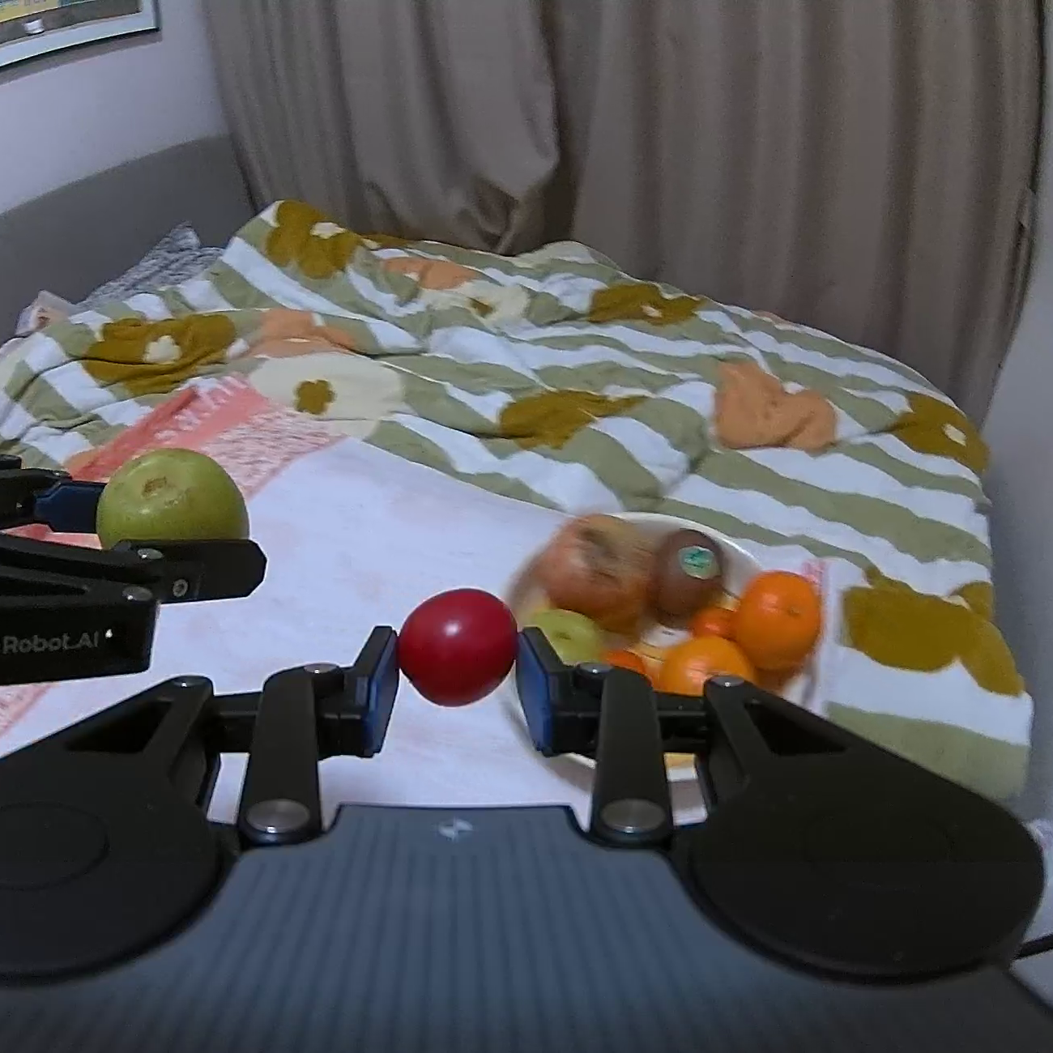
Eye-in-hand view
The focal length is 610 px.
[request] In pixel coordinates, is x of the big round orange at pixel [777, 616] minus x of the wrinkled reddish apple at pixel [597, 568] positive or negative?
[reply] positive
[request] Suppose you list the objects from nearest to farthest relative to the camera. Is the small round shiny red fruit at pixel [457, 645] listed later than the big round orange at pixel [777, 616]?
[reply] no
[request] Which side edge, right or left, could the big round orange at pixel [777, 616] reach only after the longer sideways trip?
[reply] left
